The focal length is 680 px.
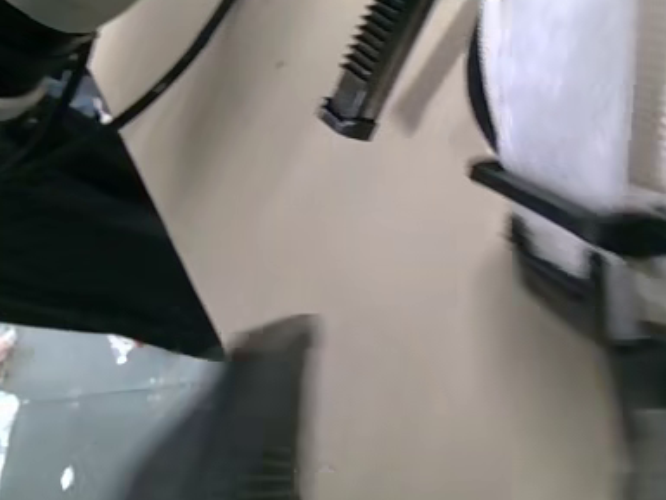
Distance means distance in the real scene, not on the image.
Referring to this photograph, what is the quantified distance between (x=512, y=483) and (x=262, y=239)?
0.123 m

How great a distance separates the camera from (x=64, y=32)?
23.4 centimetres

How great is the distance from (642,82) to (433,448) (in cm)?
9.9

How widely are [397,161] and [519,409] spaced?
0.077 m

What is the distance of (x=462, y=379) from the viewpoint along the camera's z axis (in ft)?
0.492

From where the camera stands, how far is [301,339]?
9.5 cm

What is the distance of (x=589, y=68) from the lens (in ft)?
0.274

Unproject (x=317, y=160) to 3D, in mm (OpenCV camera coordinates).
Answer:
(-4, -28, 213)

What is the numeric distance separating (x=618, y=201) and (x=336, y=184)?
0.409 ft

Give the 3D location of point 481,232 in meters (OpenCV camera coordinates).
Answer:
(0.035, -0.004, 0.155)

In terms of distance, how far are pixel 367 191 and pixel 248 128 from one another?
77mm

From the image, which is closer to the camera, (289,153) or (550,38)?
(550,38)

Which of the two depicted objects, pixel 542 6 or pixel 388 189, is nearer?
pixel 542 6

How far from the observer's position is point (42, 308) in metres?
0.872

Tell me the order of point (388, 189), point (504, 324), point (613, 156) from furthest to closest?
point (388, 189) > point (504, 324) > point (613, 156)

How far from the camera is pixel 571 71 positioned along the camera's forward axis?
86 mm

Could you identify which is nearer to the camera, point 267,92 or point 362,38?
point 362,38

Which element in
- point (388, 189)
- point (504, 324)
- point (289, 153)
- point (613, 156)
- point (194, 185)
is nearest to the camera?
point (613, 156)

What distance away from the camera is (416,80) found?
0.604 ft

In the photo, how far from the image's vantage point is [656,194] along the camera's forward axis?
8.1 centimetres

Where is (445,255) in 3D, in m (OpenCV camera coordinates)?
(0.028, 0.001, 0.163)

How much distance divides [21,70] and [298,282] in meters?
0.126

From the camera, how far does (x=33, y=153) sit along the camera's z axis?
0.307 m
